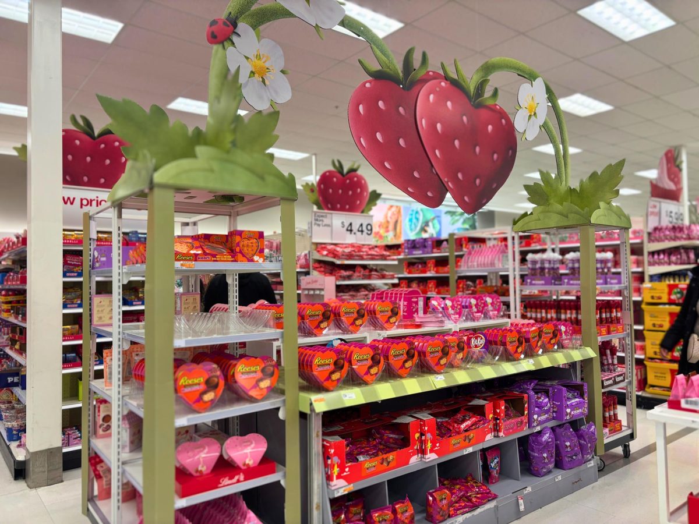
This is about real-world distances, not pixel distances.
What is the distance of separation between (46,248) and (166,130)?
2332 mm

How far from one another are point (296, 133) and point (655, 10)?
5.28 meters

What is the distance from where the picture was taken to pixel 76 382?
464cm

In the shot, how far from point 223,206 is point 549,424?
267 centimetres

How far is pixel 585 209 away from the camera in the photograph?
14.0 ft

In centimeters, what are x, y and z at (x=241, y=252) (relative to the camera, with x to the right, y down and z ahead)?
(-55, -5, 269)

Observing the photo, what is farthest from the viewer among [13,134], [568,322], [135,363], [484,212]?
[484,212]

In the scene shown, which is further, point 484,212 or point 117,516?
point 484,212

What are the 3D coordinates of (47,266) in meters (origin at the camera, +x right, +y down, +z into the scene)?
(-2.29, 0.04, 4.04)

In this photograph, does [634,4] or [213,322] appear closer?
[213,322]

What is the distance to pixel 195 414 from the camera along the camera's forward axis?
2.31 meters

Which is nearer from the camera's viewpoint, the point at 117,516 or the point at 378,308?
the point at 117,516

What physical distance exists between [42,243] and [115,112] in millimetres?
2296

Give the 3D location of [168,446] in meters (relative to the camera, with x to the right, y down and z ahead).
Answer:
(-0.75, 0.76, 2.19)

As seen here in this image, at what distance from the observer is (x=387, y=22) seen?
16.9 ft

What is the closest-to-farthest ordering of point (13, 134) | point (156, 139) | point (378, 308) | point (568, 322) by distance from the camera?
1. point (156, 139)
2. point (378, 308)
3. point (568, 322)
4. point (13, 134)

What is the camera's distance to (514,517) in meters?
3.23

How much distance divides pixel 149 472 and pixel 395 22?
4.52 meters

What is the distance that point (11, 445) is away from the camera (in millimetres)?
4574

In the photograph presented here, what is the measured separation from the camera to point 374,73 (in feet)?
12.6

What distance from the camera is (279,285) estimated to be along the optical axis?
781 centimetres

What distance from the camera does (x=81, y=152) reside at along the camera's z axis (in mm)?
4973

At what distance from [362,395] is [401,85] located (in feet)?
7.86
